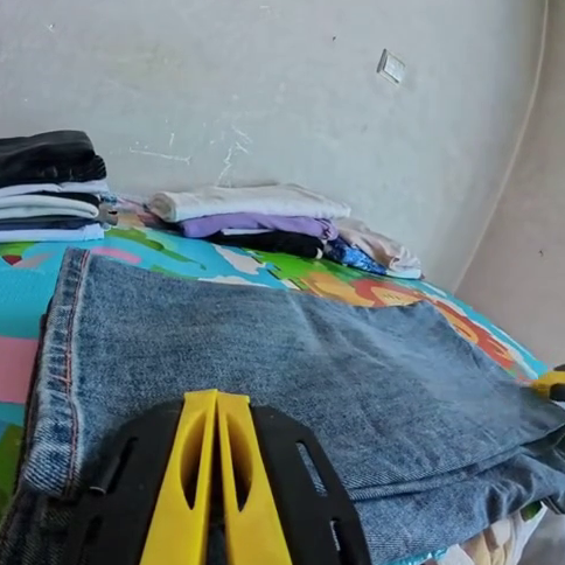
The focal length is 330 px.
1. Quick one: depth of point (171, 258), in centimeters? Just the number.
57.1
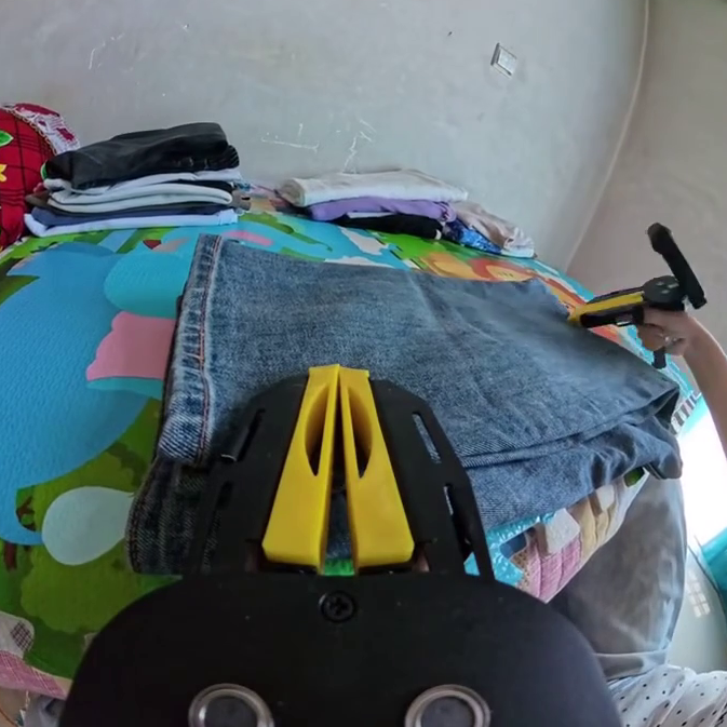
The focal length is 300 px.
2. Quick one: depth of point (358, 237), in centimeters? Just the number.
65.6
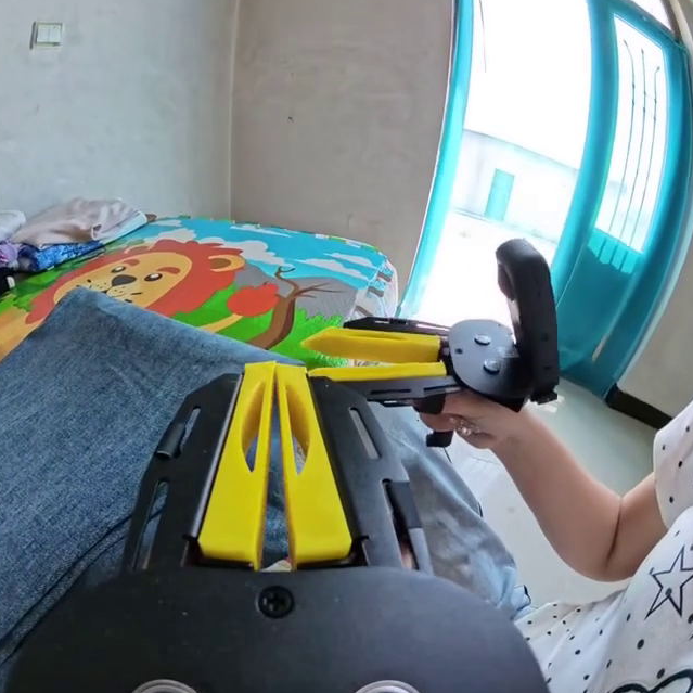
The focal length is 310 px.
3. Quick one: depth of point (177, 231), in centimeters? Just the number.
74.3
